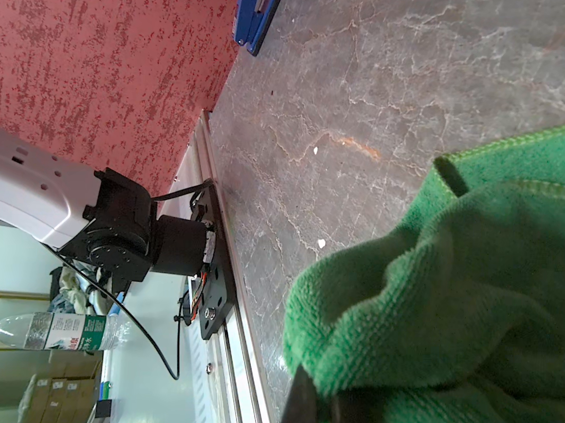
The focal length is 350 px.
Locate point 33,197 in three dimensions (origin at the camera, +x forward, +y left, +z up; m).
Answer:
(0.319, 0.206, 0.012)

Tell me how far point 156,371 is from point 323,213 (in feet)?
1.330

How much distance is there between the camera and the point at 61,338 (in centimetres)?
74.1

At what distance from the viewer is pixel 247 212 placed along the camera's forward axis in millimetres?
395

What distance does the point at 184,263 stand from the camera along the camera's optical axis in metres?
0.424

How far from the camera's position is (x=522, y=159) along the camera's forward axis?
0.142 m

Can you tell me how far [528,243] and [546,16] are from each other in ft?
0.346

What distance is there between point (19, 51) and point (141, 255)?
39.8 cm

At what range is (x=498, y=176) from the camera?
151 mm

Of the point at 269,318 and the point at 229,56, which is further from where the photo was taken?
the point at 229,56

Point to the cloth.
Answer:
[507,314]

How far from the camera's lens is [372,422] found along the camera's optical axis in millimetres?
78

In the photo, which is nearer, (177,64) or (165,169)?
(177,64)

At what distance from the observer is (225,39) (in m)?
0.605

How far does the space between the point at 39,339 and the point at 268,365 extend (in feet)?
2.018

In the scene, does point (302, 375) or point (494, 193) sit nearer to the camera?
point (302, 375)

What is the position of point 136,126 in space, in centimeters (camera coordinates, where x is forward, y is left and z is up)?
(66.2, 26.1, 14.8)

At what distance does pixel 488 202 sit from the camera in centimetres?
13.7
